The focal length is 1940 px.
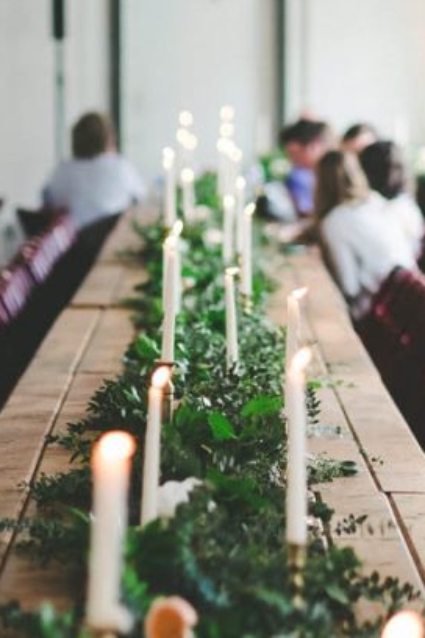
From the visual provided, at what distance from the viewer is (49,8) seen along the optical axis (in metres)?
16.2

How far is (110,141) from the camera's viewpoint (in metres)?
11.2

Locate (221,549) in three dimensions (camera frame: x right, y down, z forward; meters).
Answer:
(0.01, 0.32, 2.69)

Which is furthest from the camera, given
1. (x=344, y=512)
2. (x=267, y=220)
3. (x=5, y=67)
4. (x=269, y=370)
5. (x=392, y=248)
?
(x=5, y=67)

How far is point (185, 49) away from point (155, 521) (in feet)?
45.5

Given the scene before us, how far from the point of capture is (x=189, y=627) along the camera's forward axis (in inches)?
91.0

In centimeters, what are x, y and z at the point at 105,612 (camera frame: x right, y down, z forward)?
(-11, 29, 192)

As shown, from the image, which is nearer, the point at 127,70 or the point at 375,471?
the point at 375,471

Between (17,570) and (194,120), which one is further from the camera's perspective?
(194,120)

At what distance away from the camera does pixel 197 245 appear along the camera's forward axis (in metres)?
7.71

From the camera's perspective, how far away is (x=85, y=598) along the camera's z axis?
2776 millimetres

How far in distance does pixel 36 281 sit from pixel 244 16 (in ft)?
27.5

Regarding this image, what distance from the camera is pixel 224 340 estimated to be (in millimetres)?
4897

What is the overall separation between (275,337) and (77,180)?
6012 millimetres

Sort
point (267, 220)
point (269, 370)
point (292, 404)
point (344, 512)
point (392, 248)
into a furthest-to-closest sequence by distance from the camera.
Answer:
1. point (267, 220)
2. point (392, 248)
3. point (269, 370)
4. point (344, 512)
5. point (292, 404)

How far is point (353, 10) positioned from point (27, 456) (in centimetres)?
1267

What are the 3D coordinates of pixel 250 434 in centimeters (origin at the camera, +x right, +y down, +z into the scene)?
(7, 21, 356)

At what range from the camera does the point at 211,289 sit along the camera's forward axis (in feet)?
20.3

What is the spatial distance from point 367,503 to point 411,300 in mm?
3785

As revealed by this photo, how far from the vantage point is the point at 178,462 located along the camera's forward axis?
3317mm

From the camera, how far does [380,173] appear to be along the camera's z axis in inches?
339

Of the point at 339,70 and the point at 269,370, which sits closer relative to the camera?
the point at 269,370

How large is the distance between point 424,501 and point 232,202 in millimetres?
2919
